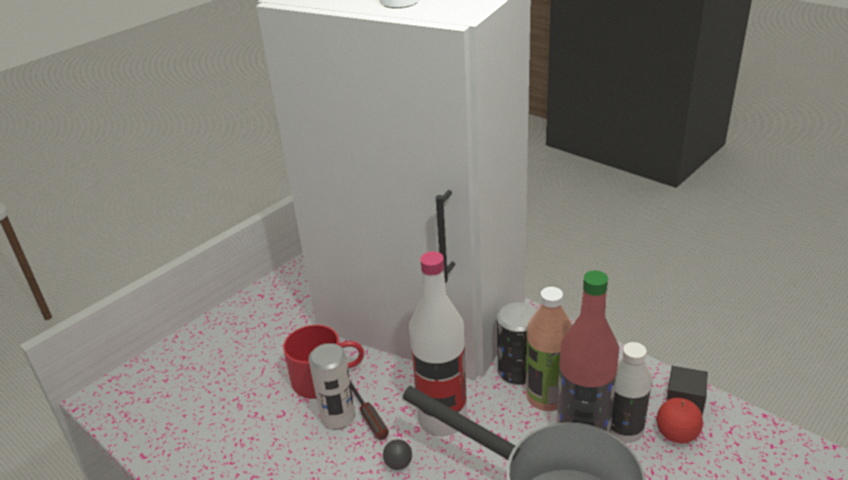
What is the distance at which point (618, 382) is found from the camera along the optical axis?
1049 mm

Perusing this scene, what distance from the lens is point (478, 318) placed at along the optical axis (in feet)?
3.803

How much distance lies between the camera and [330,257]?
1.221 metres

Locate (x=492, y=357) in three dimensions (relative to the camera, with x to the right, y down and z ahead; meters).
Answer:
(0.112, 0.192, 1.247)

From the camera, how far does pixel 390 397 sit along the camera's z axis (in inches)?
47.38

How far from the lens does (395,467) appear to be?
1.067m

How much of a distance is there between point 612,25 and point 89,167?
247.1 centimetres

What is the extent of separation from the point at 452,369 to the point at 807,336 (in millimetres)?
1784

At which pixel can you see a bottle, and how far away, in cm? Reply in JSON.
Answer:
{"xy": [631, 394], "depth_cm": 104.6}

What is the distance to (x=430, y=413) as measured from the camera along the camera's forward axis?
1030 millimetres

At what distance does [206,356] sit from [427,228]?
48.8 cm

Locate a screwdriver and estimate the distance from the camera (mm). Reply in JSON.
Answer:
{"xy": [371, 417], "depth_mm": 1145}

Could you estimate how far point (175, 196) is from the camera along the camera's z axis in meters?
3.359

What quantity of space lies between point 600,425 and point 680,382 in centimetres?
16.5

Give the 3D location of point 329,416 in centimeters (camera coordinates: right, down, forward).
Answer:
(-14.1, 26.3, 113.5)

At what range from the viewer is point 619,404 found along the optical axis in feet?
3.496

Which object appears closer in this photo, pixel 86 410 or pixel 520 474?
pixel 520 474

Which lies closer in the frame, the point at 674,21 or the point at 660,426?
the point at 660,426

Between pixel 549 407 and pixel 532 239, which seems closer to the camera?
pixel 549 407
